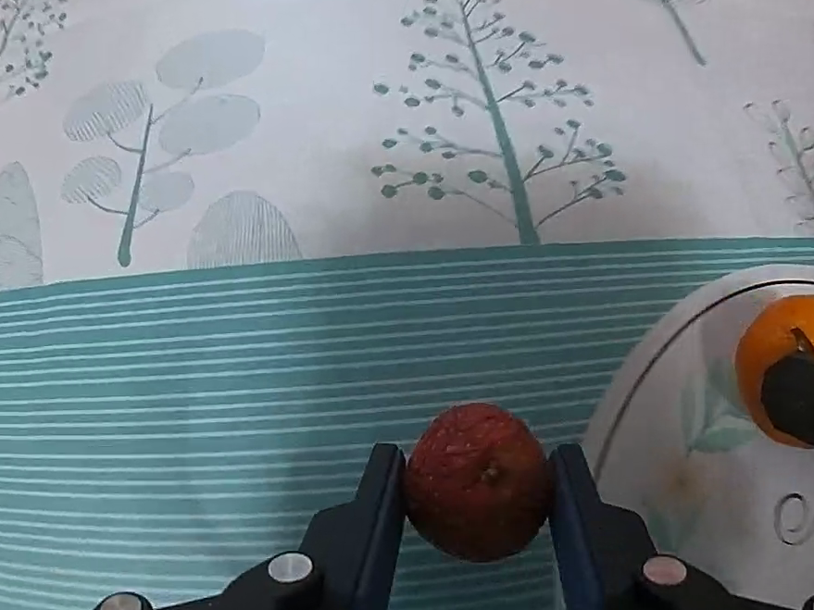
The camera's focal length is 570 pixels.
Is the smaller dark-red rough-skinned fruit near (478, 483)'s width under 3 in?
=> yes
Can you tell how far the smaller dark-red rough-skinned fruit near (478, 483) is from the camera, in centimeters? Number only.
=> 10.4
